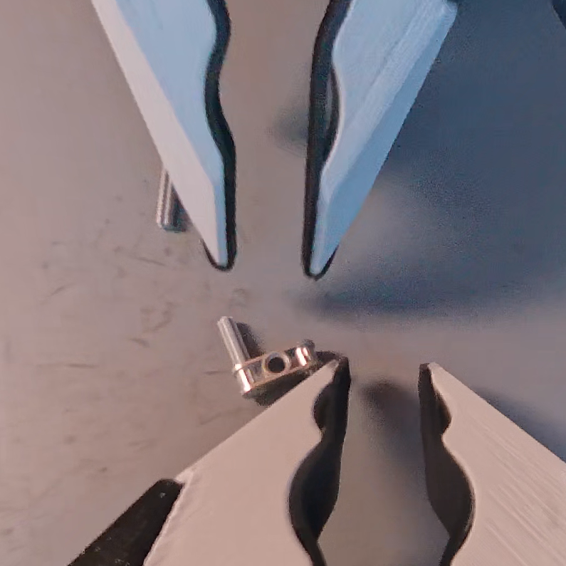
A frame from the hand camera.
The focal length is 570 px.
**What's the range from the camera to the point at (x=250, y=242)? Measure in inches.**
7.1

**Give me the range from the camera to the point at (x=353, y=198). Measure in inches.**
5.7

**For this image, determine the depth of the point at (x=83, y=122). Measure in inches.**
7.9

**From the camera's point of view, which is nearer: the point at (x=138, y=514) or the point at (x=421, y=203)?**
point at (x=138, y=514)

**Distance of the point at (x=486, y=307) from the lens? Measure in inches.**
6.6

**camera to the point at (x=102, y=406) distance pls
Measure in inches.**
6.3

**how far the point at (x=486, y=307) from the point at (x=83, y=122)
Measure in inches.**
5.1

